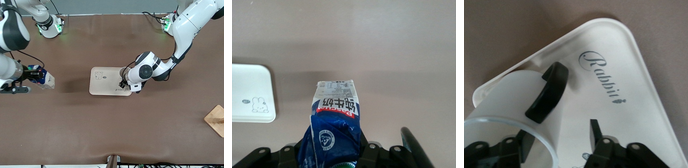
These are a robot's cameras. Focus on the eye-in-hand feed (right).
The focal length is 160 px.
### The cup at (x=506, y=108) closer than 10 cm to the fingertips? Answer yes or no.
yes

